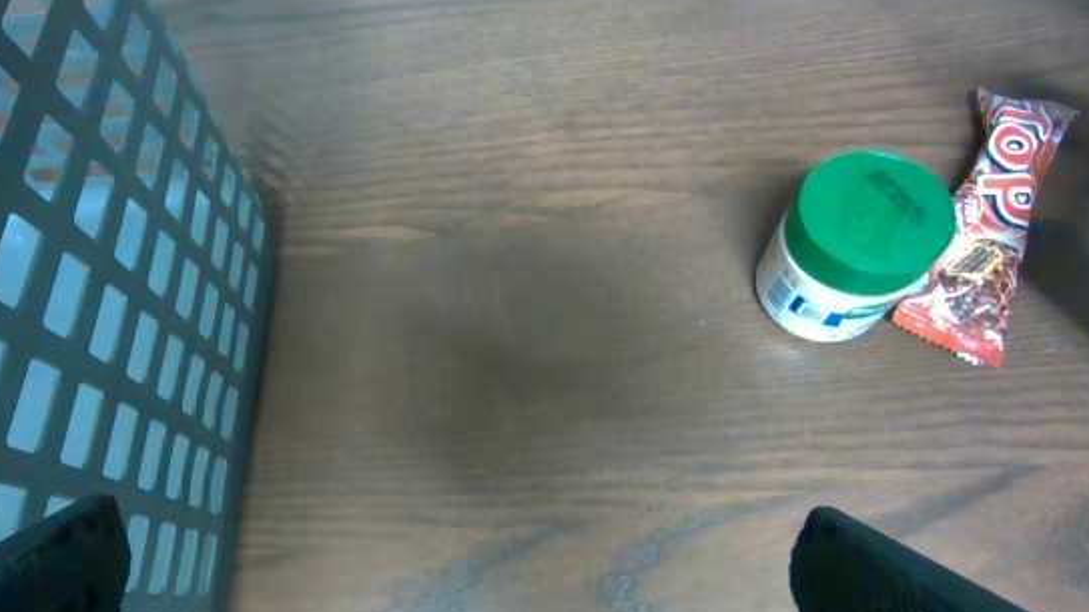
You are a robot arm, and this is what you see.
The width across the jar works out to 2.6 in.
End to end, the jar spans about 3.9 in.
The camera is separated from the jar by 11.3 in.
